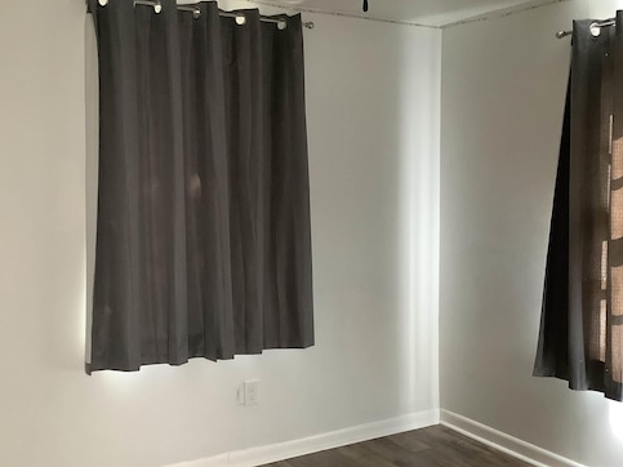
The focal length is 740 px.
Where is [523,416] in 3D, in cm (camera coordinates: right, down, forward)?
(108, 93, 373)

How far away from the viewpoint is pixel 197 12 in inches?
132

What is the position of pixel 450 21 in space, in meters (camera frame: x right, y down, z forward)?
(0.76, -1.16, 4.04)

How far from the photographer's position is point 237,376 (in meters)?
3.67

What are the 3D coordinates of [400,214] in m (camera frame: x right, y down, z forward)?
(0.50, -0.10, 4.11)

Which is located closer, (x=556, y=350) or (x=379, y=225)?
(x=556, y=350)

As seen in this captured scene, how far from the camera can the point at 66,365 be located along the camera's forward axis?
3253mm

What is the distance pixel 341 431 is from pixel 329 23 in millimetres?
2151

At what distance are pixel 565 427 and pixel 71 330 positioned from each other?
2318 millimetres

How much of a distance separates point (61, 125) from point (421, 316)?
7.16 ft

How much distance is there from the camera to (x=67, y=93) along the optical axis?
3.21 meters

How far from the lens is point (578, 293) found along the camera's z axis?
3.19 metres

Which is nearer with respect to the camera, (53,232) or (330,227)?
(53,232)

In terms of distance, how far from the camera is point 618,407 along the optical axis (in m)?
3.21

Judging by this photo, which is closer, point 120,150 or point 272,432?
point 120,150

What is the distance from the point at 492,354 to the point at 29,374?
2273 mm

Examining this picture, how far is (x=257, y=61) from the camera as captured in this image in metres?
3.48

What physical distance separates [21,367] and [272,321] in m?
1.13

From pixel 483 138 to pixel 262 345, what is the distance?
159 cm

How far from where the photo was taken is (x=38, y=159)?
125 inches

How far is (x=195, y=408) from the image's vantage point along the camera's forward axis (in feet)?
11.7
